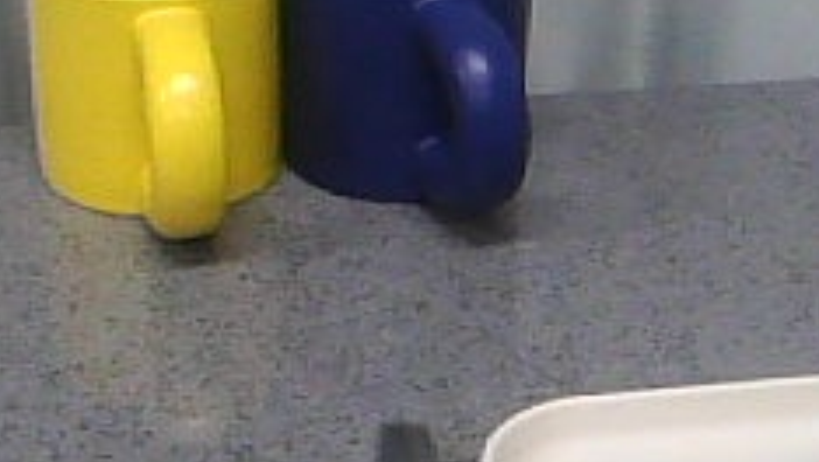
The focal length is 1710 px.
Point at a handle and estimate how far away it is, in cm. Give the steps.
Location: (173, 40)
Edges: (175, 8), (188, 235)
Apparent span = sqrt((188 - 175)^2 + (235 - 8)^2) = 227 px
Real span ≈ 7.3 cm
Distance = focal length * real span / apparent span = 1710 * 7.3 / 227 = 55.0 cm
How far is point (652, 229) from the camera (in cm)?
58.1
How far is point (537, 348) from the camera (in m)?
0.510
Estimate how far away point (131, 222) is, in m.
0.587
